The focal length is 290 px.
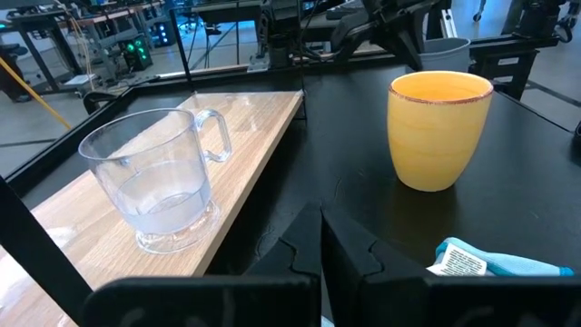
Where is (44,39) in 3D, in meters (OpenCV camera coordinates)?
(-3.197, -1.629, 3.733)

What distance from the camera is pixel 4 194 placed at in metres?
0.097

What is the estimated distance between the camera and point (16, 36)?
11.966 ft

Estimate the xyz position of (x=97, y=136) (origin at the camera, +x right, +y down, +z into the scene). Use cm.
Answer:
(-13.4, -2.0, 20.0)

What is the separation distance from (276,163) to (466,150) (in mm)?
220

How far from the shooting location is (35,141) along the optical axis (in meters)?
2.906

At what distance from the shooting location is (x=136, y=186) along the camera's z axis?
184 millimetres

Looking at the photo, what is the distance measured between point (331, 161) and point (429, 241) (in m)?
0.159

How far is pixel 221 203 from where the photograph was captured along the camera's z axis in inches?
10.18

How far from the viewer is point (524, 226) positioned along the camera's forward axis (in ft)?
0.854

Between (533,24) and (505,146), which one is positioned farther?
(533,24)

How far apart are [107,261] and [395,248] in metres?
0.231

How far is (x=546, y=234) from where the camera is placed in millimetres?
250

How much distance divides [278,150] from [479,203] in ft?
0.824

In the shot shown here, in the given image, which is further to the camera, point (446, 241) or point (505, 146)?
point (505, 146)

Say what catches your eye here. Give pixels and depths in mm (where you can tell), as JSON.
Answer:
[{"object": "wooden shelf", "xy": [255, 136], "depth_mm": 372}, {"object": "clear glass cup", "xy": [159, 177]}, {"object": "light blue cloth", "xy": [495, 262], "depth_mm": 189}, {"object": "orange mug", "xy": [438, 128], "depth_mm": 253}]

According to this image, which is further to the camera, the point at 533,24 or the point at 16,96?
the point at 16,96

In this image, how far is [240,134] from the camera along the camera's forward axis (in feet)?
1.240
